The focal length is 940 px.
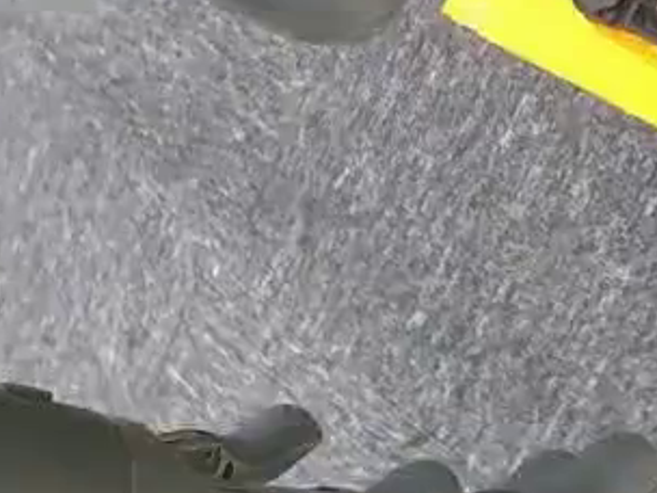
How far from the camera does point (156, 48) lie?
102.5cm

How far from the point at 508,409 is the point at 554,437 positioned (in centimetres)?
4.4

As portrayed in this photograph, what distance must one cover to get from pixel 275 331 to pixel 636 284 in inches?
13.85

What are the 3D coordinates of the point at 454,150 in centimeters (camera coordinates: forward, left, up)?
(78.4, -10.8, 8.1)

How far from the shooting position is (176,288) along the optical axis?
974mm

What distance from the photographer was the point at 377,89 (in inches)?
33.07

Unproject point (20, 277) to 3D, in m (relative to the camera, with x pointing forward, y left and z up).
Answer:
(1.128, 0.355, -0.036)

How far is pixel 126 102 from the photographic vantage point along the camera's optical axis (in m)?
1.046

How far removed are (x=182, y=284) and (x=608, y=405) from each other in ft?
1.513

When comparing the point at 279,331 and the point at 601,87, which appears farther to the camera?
the point at 279,331

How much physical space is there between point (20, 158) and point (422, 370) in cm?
61.1

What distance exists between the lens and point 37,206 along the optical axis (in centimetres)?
112.3

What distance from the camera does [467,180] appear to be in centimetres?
77.4

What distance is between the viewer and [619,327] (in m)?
0.685

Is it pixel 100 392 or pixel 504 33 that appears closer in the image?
pixel 504 33

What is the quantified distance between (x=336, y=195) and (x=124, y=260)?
28.5 cm

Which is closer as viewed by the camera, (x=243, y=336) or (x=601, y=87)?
(x=601, y=87)

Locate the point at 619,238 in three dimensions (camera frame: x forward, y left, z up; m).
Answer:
(0.690, -0.220, 0.006)

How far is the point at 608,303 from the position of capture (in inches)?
27.22

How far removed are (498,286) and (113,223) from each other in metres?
0.473

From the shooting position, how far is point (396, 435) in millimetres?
798
